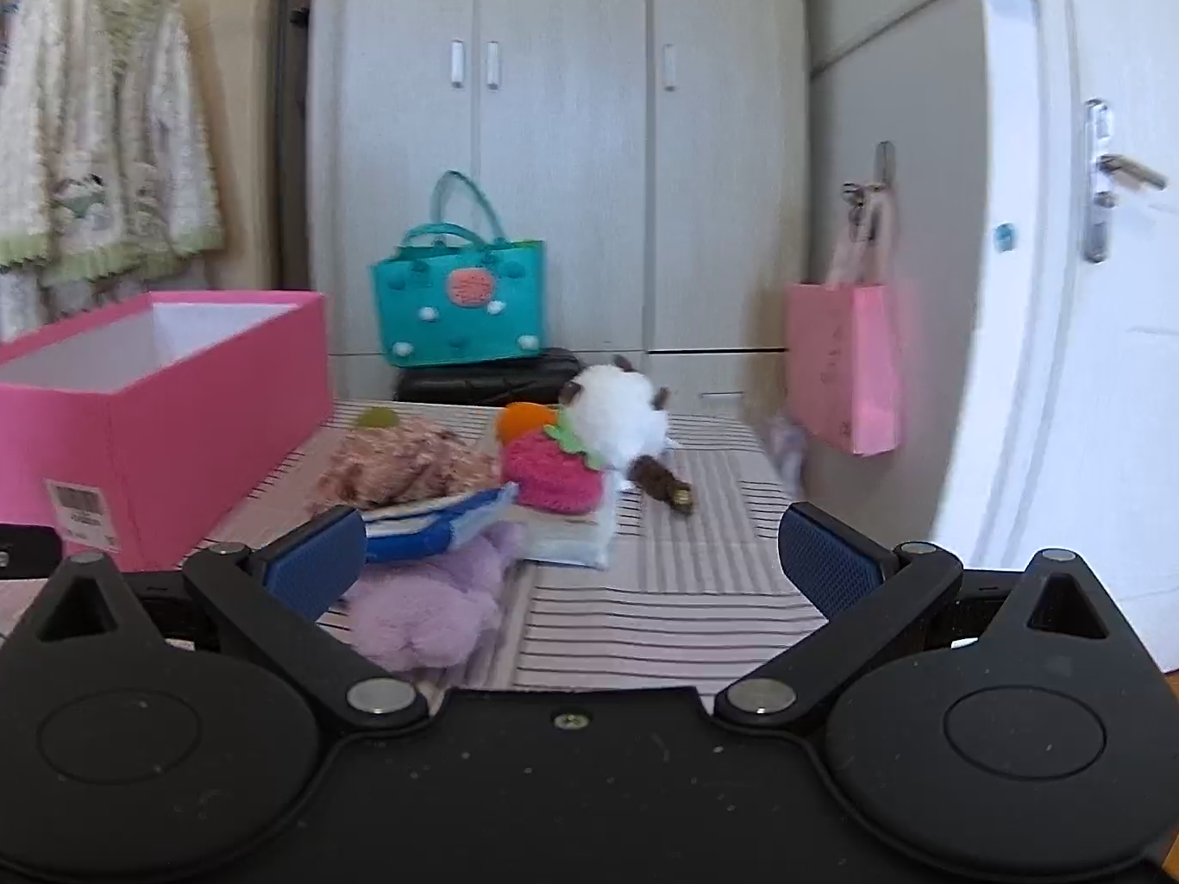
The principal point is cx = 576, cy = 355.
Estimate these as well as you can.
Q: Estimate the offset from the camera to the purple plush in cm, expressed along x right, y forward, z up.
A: -6.0, 23.1, -9.6
